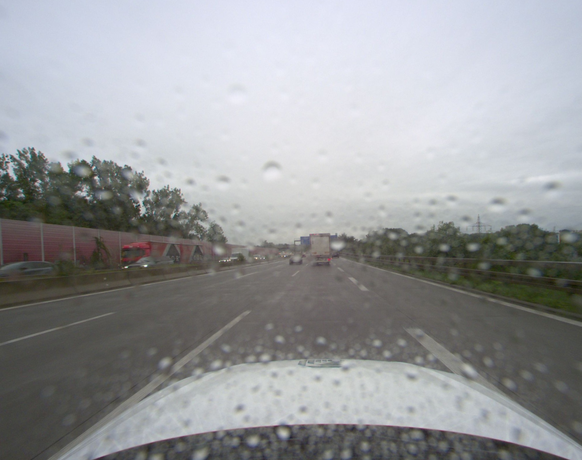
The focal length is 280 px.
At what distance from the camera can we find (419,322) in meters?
5.75

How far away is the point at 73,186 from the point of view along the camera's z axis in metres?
64.5

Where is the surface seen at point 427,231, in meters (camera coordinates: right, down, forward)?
(13.38, 0.09, 26.50)

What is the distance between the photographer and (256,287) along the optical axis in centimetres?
1354

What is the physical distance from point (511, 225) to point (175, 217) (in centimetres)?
7618

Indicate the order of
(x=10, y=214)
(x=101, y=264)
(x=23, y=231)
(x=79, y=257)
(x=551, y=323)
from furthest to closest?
(x=101, y=264) > (x=79, y=257) > (x=10, y=214) > (x=23, y=231) > (x=551, y=323)

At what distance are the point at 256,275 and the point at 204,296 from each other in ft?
35.4

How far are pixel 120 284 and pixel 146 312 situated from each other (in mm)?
9125

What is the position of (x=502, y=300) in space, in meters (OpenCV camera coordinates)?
(6.46, 2.09, 7.92)

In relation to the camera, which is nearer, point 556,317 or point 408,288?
point 556,317

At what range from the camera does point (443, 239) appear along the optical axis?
2357cm

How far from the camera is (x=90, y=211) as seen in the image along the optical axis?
149 feet

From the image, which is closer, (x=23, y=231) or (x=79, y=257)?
(x=23, y=231)

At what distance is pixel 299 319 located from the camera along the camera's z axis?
6.54m

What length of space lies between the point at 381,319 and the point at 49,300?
12.4 m

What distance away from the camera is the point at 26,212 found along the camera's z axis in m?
37.5

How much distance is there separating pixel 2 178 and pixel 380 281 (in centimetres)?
8256

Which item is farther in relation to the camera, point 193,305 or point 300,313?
point 193,305

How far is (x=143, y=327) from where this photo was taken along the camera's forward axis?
636 centimetres

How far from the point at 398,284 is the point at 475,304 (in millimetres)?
5110

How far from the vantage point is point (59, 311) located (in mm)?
8778

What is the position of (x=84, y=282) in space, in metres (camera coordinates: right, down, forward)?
(-9.27, 2.38, 13.73)

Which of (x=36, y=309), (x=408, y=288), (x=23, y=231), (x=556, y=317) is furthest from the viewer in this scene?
(x=23, y=231)
